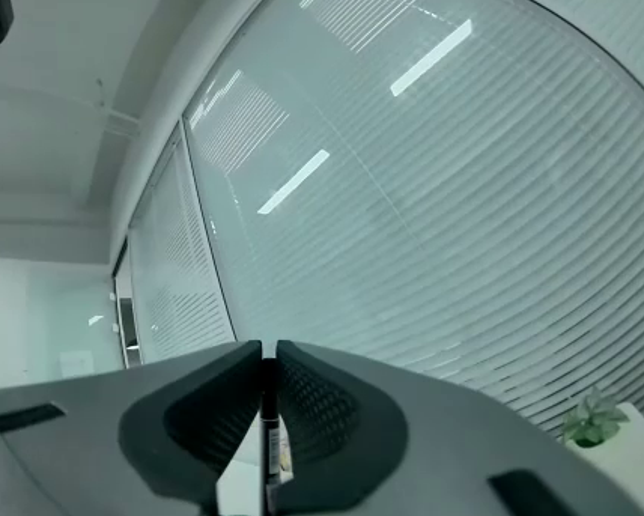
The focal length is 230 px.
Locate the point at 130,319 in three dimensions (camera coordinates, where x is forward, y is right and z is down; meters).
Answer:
(1.760, -1.871, 0.678)

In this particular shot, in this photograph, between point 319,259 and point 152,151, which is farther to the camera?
point 152,151

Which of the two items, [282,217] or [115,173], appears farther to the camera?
[115,173]

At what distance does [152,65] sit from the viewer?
119.6 centimetres

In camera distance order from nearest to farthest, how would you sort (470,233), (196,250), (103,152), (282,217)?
(470,233)
(282,217)
(196,250)
(103,152)

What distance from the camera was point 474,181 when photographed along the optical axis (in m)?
0.342

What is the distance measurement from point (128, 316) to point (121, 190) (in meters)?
1.345

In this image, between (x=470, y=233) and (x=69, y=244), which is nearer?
(x=470, y=233)

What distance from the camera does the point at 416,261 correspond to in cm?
39.8

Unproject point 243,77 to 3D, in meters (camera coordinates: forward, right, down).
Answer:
(0.682, -0.277, -0.697)

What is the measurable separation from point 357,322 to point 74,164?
313.5 centimetres

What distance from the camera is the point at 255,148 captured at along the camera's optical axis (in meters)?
0.628

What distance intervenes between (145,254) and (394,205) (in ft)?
4.787

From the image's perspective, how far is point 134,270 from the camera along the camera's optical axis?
51.44 inches

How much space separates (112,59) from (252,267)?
2180 mm

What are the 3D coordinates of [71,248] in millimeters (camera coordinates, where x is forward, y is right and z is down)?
(1621, -2773, -24)

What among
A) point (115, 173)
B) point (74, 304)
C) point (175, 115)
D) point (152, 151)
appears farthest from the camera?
point (115, 173)

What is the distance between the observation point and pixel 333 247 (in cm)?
48.6

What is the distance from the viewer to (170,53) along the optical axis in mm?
1198

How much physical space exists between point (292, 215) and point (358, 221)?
173mm

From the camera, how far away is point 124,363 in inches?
62.00

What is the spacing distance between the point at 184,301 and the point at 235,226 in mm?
456

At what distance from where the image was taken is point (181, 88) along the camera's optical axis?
959 millimetres
